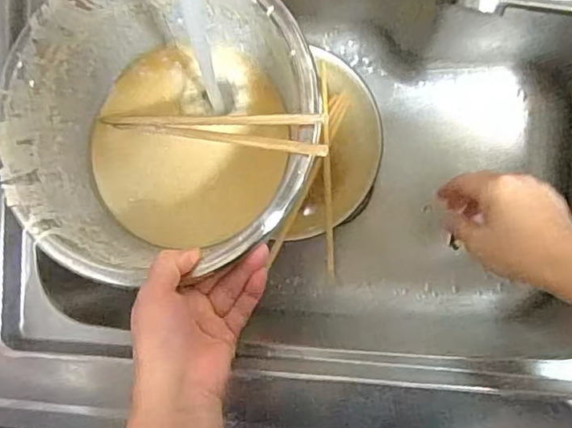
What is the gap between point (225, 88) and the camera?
0.509 metres

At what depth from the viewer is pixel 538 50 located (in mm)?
629

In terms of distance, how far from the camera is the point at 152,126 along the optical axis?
48.6 cm

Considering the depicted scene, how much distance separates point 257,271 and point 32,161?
214mm

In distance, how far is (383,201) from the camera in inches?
28.78

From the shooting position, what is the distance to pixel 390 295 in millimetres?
692

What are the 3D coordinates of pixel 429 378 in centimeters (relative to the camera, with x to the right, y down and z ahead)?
(12.4, 14.3, 48.3)

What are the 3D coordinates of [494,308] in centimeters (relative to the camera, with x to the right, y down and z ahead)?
(23.6, 10.9, 64.2)

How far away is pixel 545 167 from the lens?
26.03 inches

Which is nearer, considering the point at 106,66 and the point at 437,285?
the point at 106,66

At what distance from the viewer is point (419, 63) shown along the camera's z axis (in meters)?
0.690

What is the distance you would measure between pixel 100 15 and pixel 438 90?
40.4 centimetres

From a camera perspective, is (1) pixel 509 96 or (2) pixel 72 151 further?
(1) pixel 509 96

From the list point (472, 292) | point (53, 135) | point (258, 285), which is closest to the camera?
point (258, 285)

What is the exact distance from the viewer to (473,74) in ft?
2.205

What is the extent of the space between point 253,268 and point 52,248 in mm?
156

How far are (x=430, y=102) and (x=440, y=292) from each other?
0.760 feet

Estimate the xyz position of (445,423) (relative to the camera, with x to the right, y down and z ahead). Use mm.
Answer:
(136, 180, 477)

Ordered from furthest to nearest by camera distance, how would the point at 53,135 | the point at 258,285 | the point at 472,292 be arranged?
1. the point at 472,292
2. the point at 53,135
3. the point at 258,285

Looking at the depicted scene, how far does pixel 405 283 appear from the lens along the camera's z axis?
696 millimetres

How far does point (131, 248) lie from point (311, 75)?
0.210 metres

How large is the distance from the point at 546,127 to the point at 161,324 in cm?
50.5

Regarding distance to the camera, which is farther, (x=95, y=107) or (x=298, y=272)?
(x=298, y=272)
